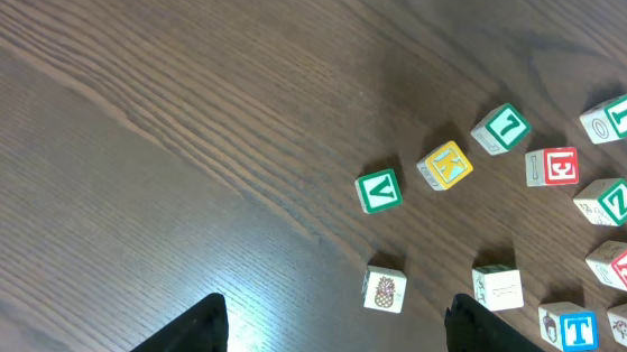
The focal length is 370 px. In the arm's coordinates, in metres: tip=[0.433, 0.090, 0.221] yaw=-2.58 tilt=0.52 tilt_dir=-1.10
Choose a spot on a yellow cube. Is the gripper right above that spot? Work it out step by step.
Yellow cube: pixel (445, 167)
Going straight down, the gripper lands at: (320, 240)
Offset right in the image ≈ 0.102 m
Offset up in the image ≈ 0.062 m
Image right, in the arm's axes = (cos(yaw), sin(yaw)) = (cos(-2.58), sin(-2.58)) = (-0.846, -0.533)
Image up, in the arm's axes = (-sin(yaw), cos(yaw)) = (0.533, -0.846)
Move = offset right * image right + offset up * image up = 0.102 * (-0.846, -0.533) + 0.062 * (0.533, -0.846) = (-0.053, -0.107) m
Goal = tip + move = (0.433, 0.090) + (-0.053, -0.107) = (0.380, -0.017) m
Distance to move = sqrt((-0.053)^2 + (-0.107)^2) = 0.119 m
Lined up (within 0.02 m)? 0.119 >= 0.02, so no
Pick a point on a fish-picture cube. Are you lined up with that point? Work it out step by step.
Fish-picture cube: pixel (503, 128)
Going straight down, the gripper lands at: (320, 240)
Offset right in the image ≈ 0.150 m
Offset up in the image ≈ 0.096 m
Image right, in the arm's axes = (cos(yaw), sin(yaw)) = (cos(-2.58), sin(-2.58)) = (-0.846, -0.533)
Image up, in the arm's axes = (-sin(yaw), cos(yaw)) = (0.533, -0.846)
Move = offset right * image right + offset up * image up = 0.150 * (-0.846, -0.533) + 0.096 * (0.533, -0.846) = (-0.076, -0.161) m
Goal = tip + move = (0.433, 0.090) + (-0.076, -0.161) = (0.357, -0.071) m
Distance to move = sqrt((-0.076)^2 + (-0.161)^2) = 0.178 m
Lined up (within 0.02 m)? 0.178 >= 0.02, so no
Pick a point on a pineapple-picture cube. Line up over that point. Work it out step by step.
Pineapple-picture cube: pixel (385, 280)
Going straight down, the gripper lands at: (320, 240)
Offset right in the image ≈ 0.053 m
Offset up in the image ≈ -0.029 m
Image right, in the arm's axes = (cos(yaw), sin(yaw)) = (cos(-2.58), sin(-2.58)) = (-0.846, -0.533)
Image up, in the arm's axes = (-sin(yaw), cos(yaw)) = (0.533, -0.846)
Move = offset right * image right + offset up * image up = 0.053 * (-0.846, -0.533) + (-0.029) * (0.533, -0.846) = (-0.060, -0.004) m
Goal = tip + move = (0.433, 0.090) + (-0.060, -0.004) = (0.373, 0.086) m
Distance to move = sqrt((-0.060)^2 + (-0.004)^2) = 0.060 m
Lined up before the move (within 0.02 m)? 0.060 >= 0.02, so no
